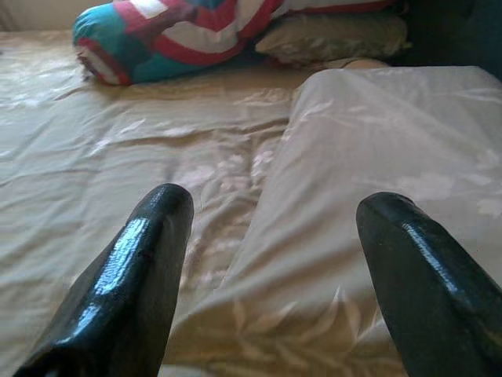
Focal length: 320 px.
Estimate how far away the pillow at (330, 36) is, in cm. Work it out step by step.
Real size ≈ 10.6 cm
Endpoints: (330, 15), (332, 59)
Apparent size = √((332 - 330)² + (59 - 15)²) = 44 px
Depth = focal length · real size / apparent size = 320 · 10.6 / 44 = 77.1 cm
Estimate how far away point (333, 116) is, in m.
0.500
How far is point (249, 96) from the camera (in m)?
0.766
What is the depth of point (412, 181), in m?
0.358
